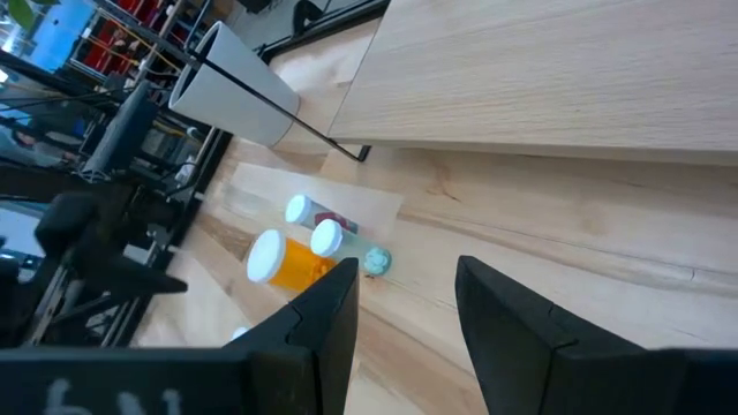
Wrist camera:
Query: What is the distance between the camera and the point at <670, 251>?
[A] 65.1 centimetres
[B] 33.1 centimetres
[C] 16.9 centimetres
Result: [C] 16.9 centimetres
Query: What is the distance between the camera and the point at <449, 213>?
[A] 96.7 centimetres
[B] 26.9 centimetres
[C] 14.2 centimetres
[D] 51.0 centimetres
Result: [B] 26.9 centimetres
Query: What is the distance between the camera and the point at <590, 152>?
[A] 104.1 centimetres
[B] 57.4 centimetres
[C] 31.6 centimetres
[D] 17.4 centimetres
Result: [D] 17.4 centimetres
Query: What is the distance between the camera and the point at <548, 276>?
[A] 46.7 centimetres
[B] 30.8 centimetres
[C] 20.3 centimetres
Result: [C] 20.3 centimetres
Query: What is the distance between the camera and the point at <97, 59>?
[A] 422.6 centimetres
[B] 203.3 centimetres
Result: [A] 422.6 centimetres
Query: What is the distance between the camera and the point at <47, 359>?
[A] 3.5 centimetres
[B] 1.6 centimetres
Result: [A] 3.5 centimetres
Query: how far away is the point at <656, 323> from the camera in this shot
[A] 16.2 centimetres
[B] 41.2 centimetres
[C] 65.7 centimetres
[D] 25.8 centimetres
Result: [A] 16.2 centimetres
